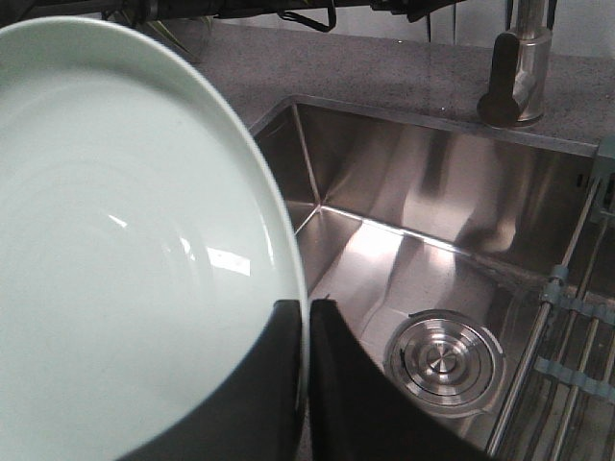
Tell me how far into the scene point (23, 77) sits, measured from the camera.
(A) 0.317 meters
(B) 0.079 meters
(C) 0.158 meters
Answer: (C)
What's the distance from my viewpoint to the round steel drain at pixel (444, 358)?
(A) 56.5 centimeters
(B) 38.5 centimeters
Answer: (A)
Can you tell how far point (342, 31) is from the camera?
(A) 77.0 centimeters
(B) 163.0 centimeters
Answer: (A)
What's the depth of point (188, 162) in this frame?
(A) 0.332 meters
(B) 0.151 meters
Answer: (B)
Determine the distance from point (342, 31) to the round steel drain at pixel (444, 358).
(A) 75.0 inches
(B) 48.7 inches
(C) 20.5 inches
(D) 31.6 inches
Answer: (C)
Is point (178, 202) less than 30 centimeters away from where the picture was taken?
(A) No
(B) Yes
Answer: (B)
